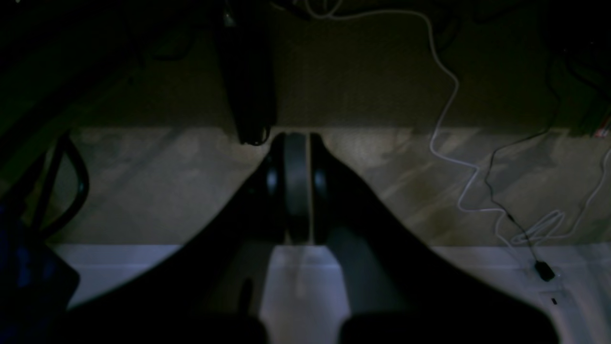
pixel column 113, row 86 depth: 17.3 cm
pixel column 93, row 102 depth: 15.8 cm
